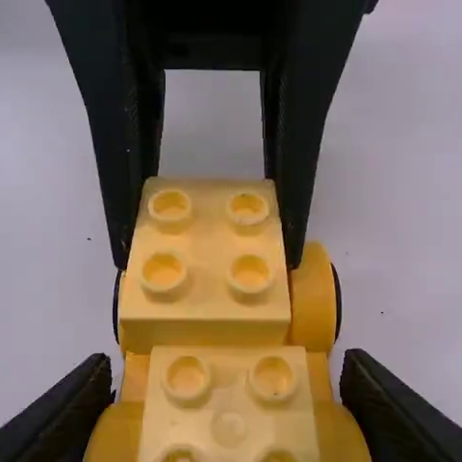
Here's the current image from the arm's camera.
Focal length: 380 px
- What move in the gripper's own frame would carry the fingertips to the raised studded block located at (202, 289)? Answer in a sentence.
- Relative to the gripper's fingertips, the raised studded block located at (202, 289) is positioned 6mm to the left, 31mm up and 8mm back.
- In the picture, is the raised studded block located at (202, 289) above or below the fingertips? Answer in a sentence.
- In the picture, the raised studded block located at (202, 289) is above the fingertips.
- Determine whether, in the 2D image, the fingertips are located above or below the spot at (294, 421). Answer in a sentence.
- The fingertips appear above the spot at (294, 421) in the 2D image.
